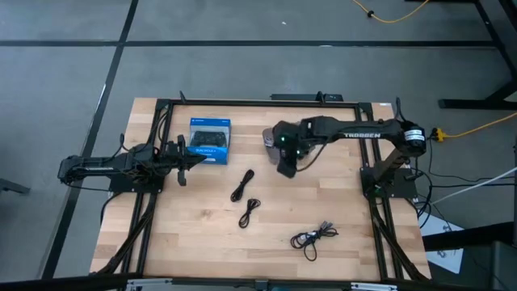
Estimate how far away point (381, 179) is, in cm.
90.3
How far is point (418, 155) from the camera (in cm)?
68.8
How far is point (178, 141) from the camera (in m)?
0.91
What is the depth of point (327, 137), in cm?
69.9
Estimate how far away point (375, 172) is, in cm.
93.5
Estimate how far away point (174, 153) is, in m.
0.83
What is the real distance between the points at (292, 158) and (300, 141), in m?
0.13
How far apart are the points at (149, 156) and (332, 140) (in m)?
0.55
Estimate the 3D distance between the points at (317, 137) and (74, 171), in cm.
80.7
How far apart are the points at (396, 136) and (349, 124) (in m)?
0.12
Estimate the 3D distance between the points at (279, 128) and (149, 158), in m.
0.41
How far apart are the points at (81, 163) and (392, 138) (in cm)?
95.8
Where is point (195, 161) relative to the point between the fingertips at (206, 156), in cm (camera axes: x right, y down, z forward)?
-3.8, 1.7, -1.1
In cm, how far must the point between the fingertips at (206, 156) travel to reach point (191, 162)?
5.5
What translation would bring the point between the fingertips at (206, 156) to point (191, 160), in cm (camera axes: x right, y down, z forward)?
-4.7, 1.3, -2.8
